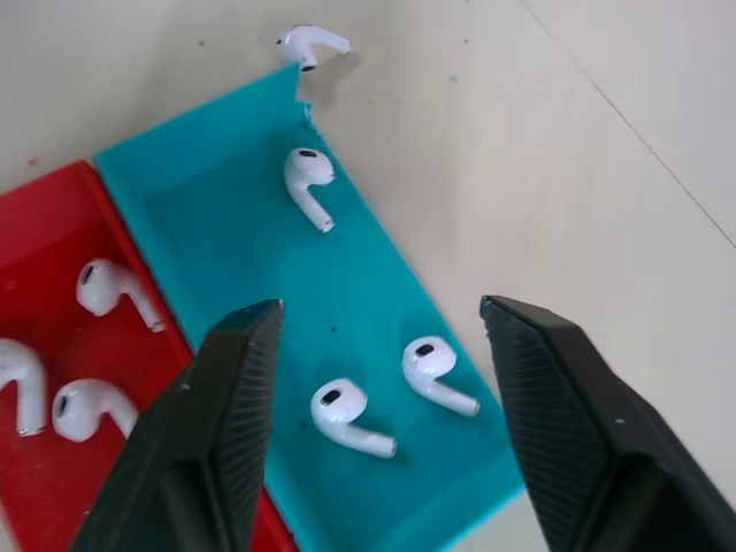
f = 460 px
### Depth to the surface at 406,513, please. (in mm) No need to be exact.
147

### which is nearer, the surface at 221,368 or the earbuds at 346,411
surface at 221,368

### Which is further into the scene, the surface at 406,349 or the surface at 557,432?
surface at 406,349

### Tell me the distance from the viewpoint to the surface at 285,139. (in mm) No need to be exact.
190

